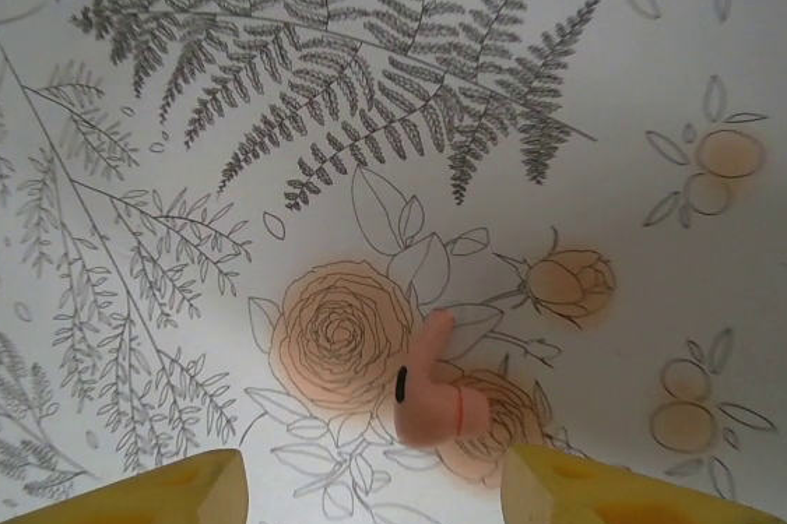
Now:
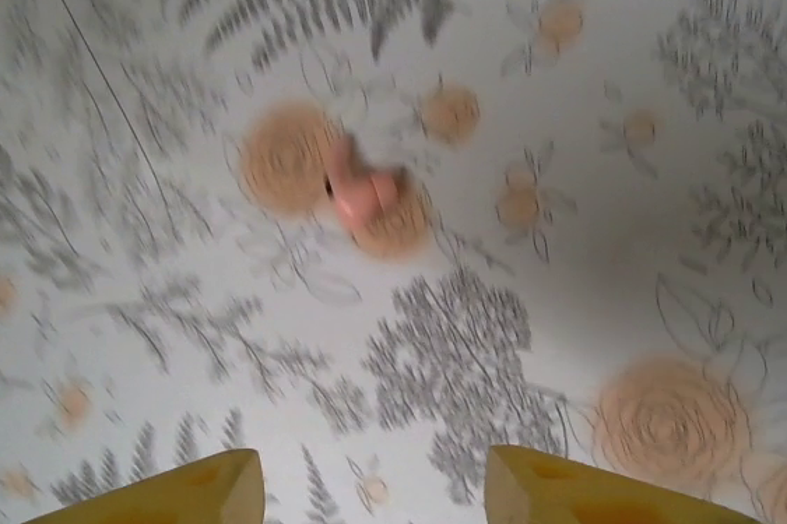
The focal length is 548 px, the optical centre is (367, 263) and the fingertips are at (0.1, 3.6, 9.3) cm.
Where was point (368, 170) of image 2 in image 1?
[454, 362]
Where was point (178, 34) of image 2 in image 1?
[184, 160]
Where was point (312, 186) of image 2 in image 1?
[375, 376]
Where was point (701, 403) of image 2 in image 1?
out of view
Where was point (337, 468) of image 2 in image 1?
out of view
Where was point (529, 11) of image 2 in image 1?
[681, 141]
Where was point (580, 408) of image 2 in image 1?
out of view
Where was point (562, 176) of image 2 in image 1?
[748, 378]
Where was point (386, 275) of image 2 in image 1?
[488, 510]
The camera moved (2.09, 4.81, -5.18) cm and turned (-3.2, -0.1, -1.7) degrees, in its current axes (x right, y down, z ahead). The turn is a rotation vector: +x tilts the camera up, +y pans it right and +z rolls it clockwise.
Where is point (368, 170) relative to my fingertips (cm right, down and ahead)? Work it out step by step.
In image 1: (454, 362)
Lens distortion: small
With the camera's turn undone = (454, 362) rotated by (3.2, 0.1, 1.7) degrees = (452, 333)
Parallax in y = 333 - 170 = 163 px
Pixels from centre = 333 - 263 = 70 px
Depth = (focal length × move down - pixels from centre × move ahead) / parallax = (548 × 4.81 - 70 × (-5.18)) / 163 = (2635.88 - (-362.6)) / 163 = 2998.48 / 163 = 18.4 cm
Right of the camera = (x - centre x) × depth / focal length = (368 - 367) × 18.4 / 548 = 0.0 cm
Down from the camera = (y - centre y) × depth / focal length = (170 - 263) × 18.4 / 548 = -3.1 cm
From the fingertips = (right, down, depth) - fingertips = (0.0, -3.1, 18.4) - (0.1, 3.6, 9.3) = (-0.1, -6.7, 9.1) cm
Would closing now pinch that exact spot? no
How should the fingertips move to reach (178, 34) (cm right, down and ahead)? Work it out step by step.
In image 1: (184, 160)
Lens distortion: small
With the camera's turn undone = (184, 160) rotated by (3.2, 0.1, 1.7) degrees = (186, 123)
Parallax in y = 123 - 34 = 89 px
Pixels from centre = 123 - 263 = -140 px
Depth = (focal length × move down - pixels from centre × move ahead) / parallax = (548 × 4.81 - (-140) × (-5.18)) / 89 = (2635.88 - 725.2) / 89 = 1910.68 / 89 = 21.5 cm
Right of the camera = (x - centre x) × depth / focal length = (178 - 367) × 21.5 / 548 = -7.4 cm
Down from the camera = (y - centre y) × depth / focal length = (34 - 263) × 21.5 / 548 = -9.0 cm
From the fingertips = (right, down, depth) - fingertips = (-7.4, -9.0, 21.5) - (0.1, 3.6, 9.3) = (-7.5, -12.6, 12.2) cm
Would closing now pinch that exact spot? no
